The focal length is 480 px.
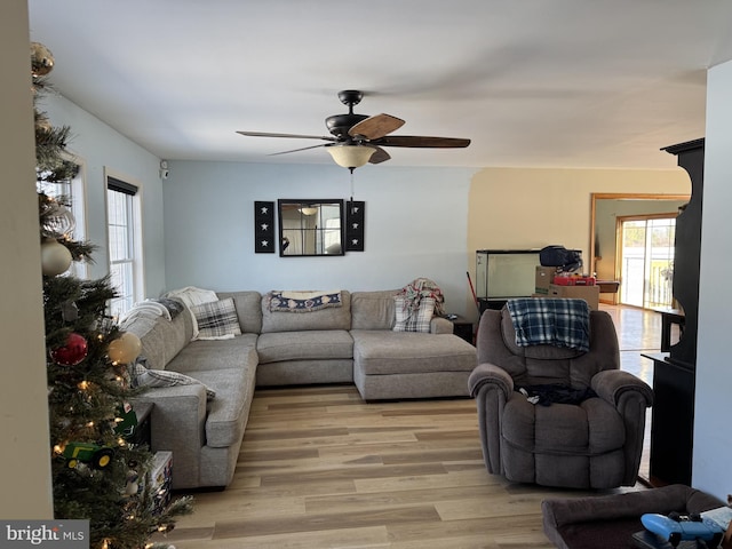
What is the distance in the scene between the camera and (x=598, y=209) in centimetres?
965

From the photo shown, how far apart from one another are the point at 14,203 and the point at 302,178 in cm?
485

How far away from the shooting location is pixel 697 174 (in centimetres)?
254

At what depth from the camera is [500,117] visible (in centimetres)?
347

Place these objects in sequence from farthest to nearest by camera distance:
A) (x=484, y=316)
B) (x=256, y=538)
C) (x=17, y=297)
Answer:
(x=484, y=316), (x=256, y=538), (x=17, y=297)

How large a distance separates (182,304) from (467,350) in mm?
2720

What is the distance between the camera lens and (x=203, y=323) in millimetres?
4879

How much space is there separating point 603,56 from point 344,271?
3.84 meters

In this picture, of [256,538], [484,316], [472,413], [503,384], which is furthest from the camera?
[472,413]

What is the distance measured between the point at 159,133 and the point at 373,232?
2.63 meters

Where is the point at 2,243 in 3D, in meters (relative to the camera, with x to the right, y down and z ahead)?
(-0.61, -0.05, 0.80)

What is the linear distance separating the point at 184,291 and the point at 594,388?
12.9 feet

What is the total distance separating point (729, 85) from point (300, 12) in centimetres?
206

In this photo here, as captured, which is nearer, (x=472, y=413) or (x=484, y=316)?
(x=484, y=316)

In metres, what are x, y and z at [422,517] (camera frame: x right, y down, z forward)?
(0.29, 1.26, 2.49)

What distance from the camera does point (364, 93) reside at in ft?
9.36

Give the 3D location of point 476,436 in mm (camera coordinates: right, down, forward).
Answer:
(805, 1180, 3502)

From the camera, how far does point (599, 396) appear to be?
281 centimetres

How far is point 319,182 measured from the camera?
562 centimetres

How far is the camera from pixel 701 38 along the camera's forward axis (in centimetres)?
212

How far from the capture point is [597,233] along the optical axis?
973cm

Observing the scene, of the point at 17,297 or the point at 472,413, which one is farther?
the point at 472,413

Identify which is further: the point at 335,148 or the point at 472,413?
the point at 472,413
